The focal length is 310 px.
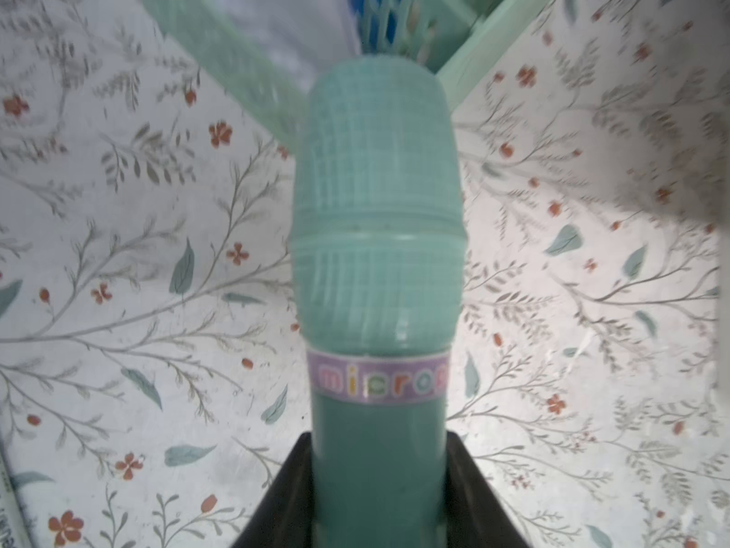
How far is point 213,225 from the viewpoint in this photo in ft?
0.70

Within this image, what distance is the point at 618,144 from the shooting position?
9.43 inches

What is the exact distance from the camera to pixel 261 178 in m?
0.22

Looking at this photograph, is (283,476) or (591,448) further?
(591,448)

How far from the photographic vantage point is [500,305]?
0.22m

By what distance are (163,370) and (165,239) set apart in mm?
81

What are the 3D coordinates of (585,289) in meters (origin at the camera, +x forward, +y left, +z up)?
(0.229, -0.169, -0.011)

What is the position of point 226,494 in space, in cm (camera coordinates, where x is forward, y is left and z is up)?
(20.2, 8.9, -13.3)

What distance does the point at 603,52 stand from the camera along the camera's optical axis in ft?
0.80

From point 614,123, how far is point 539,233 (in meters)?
0.11

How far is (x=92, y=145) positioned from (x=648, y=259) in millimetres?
413

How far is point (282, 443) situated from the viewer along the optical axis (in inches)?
8.12

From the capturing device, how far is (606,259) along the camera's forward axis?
23.2 cm

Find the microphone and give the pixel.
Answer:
(376, 285)

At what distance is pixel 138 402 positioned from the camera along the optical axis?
0.663ft

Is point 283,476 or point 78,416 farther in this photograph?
point 78,416

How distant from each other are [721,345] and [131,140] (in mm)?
464
